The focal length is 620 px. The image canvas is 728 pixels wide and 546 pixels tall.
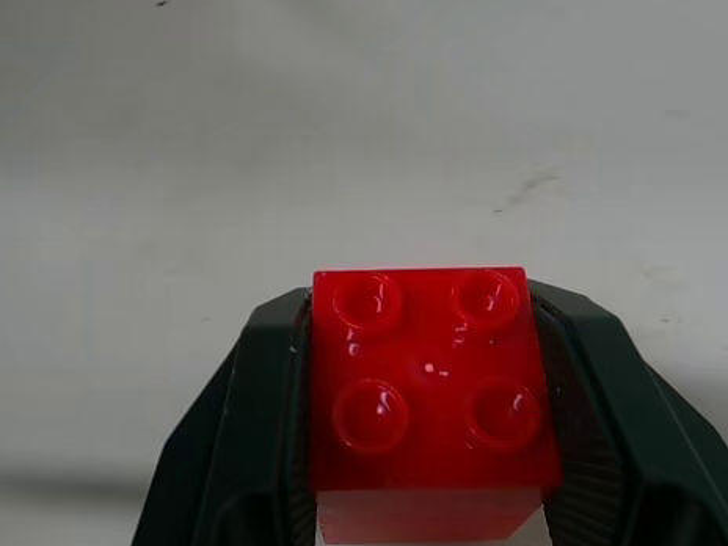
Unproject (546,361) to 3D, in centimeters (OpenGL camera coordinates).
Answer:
(2.3, -1.1, -8.0)

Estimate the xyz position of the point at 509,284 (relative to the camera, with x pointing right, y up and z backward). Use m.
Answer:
(0.020, -0.001, -0.084)

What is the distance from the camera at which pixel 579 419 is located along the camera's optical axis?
0.069 metres

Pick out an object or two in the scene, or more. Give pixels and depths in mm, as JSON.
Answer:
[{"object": "red cube", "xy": [430, 402], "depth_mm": 79}]

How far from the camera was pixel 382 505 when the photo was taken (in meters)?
0.082

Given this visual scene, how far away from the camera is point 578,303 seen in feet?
0.274

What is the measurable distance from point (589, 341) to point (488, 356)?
1.3cm

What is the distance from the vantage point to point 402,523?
0.305 ft

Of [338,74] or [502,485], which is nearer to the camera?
[502,485]

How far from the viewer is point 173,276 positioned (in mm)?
128

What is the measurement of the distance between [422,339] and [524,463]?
1.9cm

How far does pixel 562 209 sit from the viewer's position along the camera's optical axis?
13.8 cm

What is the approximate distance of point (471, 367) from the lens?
8.1 centimetres

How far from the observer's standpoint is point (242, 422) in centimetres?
6.6

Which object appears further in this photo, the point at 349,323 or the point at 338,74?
the point at 338,74

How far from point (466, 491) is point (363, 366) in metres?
0.019
